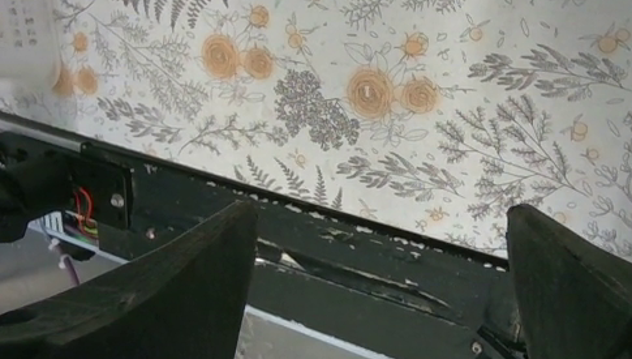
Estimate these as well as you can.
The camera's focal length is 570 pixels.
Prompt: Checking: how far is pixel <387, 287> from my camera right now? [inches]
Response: The camera sees pixel <387, 287> at a depth of 19.5 in.

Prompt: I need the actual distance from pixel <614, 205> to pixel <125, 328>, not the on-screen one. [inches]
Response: The segment joining pixel <614, 205> and pixel <125, 328> has a length of 15.0 in.

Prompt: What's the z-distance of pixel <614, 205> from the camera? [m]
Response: Pixel <614, 205> sits 0.378 m from the camera.

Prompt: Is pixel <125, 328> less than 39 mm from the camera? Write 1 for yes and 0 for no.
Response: 0

